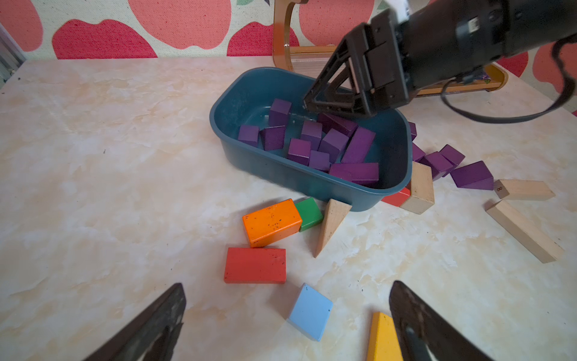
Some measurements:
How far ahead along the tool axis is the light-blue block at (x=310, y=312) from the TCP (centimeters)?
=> 4.1
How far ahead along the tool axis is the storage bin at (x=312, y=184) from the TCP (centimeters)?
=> 14.2
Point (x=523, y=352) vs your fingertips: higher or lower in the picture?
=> lower
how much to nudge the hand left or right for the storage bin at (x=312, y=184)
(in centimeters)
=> 3.2 to the right
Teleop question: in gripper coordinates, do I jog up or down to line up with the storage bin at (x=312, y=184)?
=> down
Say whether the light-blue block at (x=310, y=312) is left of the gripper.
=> no
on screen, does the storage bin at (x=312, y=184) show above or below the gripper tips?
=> above
